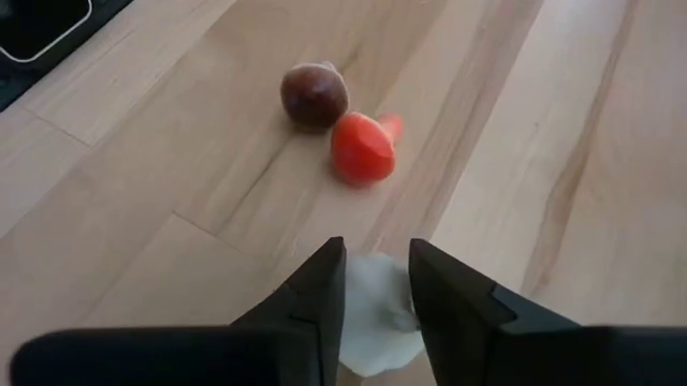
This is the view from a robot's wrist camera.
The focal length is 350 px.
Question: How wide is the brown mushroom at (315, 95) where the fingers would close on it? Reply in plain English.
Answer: Maybe 26mm.

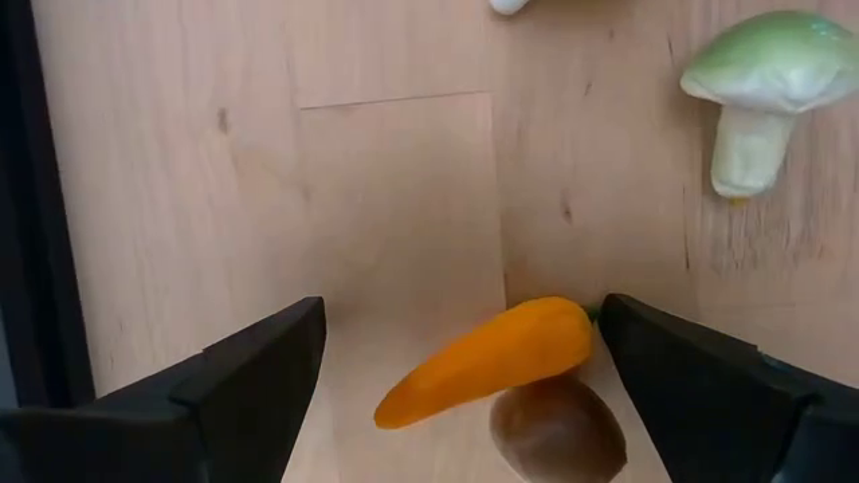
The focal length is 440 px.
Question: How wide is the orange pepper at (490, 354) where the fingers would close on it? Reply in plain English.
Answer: Maybe 13mm.

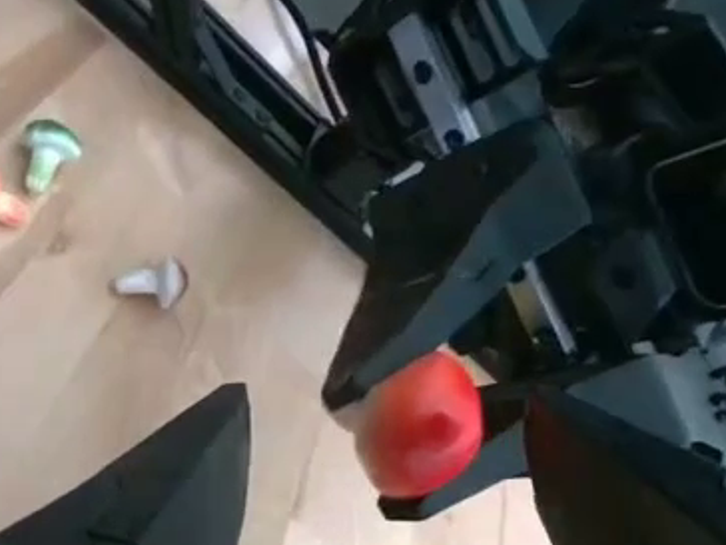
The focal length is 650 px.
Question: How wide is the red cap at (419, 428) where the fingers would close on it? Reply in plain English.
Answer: Maybe 28mm.

